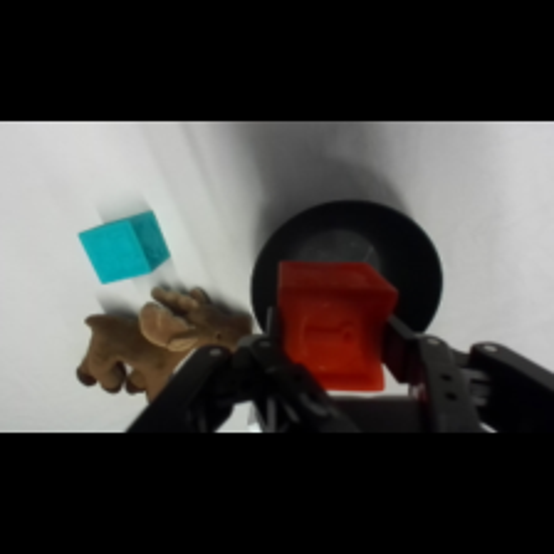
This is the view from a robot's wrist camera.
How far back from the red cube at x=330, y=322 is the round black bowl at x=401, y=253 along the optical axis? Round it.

roughly 15 cm

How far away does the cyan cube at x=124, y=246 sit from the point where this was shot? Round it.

roughly 29 cm

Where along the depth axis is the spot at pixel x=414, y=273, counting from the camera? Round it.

roughly 29 cm

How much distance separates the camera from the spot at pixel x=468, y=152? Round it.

roughly 28 cm

